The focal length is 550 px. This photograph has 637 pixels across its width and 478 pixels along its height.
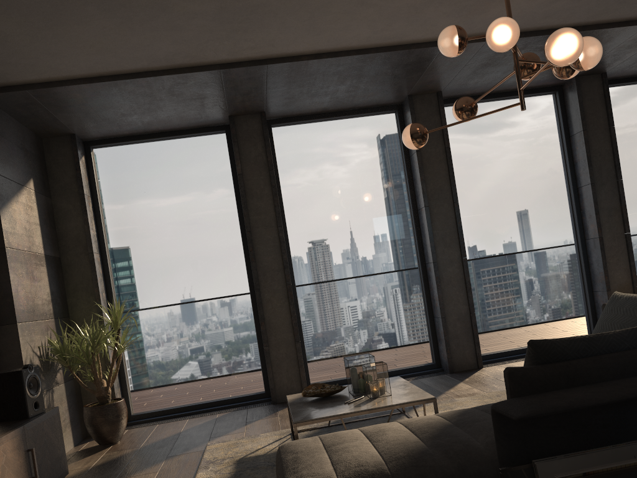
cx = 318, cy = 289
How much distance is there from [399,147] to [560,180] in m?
1.92

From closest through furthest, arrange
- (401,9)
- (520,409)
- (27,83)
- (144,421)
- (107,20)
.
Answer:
(520,409)
(107,20)
(401,9)
(27,83)
(144,421)

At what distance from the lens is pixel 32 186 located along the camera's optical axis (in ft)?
16.6

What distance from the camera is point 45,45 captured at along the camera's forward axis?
379 cm

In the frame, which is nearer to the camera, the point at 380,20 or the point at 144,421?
the point at 380,20

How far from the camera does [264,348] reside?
5.67 meters

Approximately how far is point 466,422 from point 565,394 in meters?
0.62

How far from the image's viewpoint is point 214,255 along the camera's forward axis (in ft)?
19.4

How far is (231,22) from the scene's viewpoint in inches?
152

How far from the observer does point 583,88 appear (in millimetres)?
6108

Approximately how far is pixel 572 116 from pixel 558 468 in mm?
5313

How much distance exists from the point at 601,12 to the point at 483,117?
5.76 feet

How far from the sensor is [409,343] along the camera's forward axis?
6.14 metres

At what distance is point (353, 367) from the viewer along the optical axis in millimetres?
3924

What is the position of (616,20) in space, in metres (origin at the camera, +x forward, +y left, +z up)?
(4.84, -2.62, 2.37)

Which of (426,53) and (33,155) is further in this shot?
(33,155)

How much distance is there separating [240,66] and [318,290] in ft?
8.11

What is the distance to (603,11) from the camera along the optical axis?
461 cm

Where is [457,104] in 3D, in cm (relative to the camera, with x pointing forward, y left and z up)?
(418, -106, 140)

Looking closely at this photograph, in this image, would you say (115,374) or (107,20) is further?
(115,374)

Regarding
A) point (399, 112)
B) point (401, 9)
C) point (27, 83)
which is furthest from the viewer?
point (399, 112)

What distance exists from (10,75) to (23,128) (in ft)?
3.20

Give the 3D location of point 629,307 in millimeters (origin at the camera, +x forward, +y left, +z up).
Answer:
(3552, -2009, -119)
